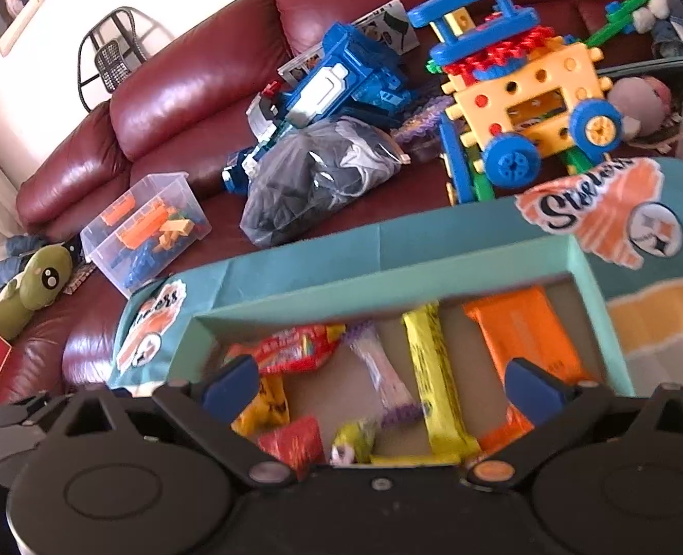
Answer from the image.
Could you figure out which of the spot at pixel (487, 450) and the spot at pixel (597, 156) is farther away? Farther: the spot at pixel (597, 156)
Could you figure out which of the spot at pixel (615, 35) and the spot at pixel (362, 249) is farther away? Farther: the spot at pixel (615, 35)
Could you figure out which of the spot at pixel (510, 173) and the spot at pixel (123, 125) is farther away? Farther: the spot at pixel (123, 125)
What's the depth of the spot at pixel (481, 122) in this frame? I'd say 40.2 cm.
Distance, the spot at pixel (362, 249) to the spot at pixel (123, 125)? That's roughly 112.4 cm.
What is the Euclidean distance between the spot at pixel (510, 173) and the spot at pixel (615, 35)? Somewhere around 57.2 cm.
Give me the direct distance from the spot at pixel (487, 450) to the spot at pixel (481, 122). Estimated: 35.7 cm.
